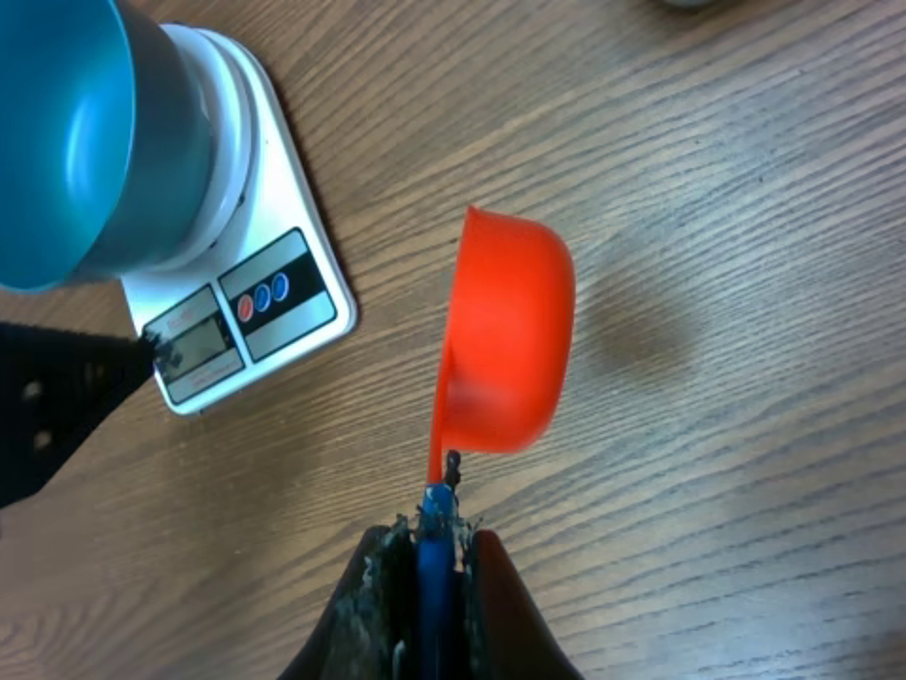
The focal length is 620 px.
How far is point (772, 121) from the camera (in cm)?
25.3
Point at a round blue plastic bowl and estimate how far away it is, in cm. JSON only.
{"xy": [72, 116], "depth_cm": 38.1}
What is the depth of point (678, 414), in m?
0.270
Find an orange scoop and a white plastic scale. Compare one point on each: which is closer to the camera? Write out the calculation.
Orange scoop: at (504, 356), depth ≈ 13.6 cm
White plastic scale: at (244, 303), depth ≈ 35.5 cm
Depths: 13.6 < 35.5
Closer to the camera: orange scoop
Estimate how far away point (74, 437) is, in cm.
24.9
